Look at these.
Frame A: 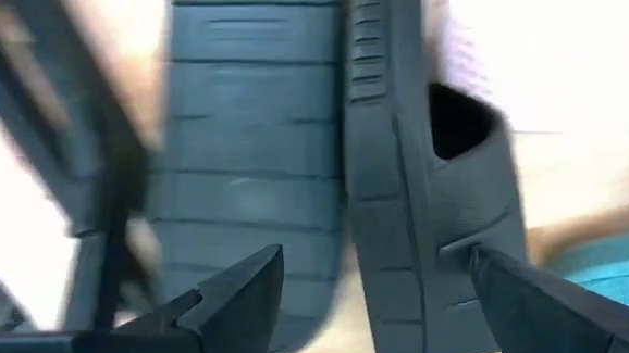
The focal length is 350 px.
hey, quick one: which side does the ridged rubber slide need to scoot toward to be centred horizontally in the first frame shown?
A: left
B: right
A
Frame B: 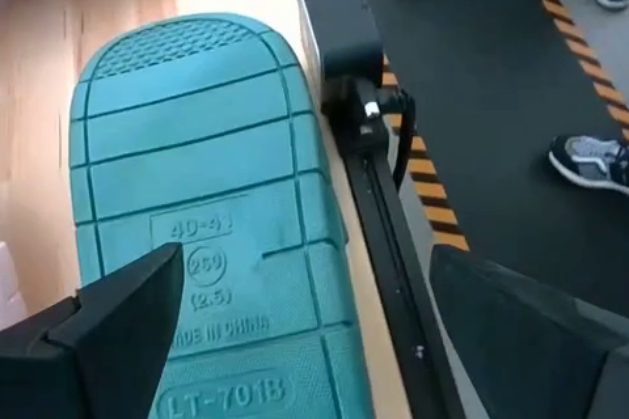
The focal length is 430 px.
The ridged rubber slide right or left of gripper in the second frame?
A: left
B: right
A
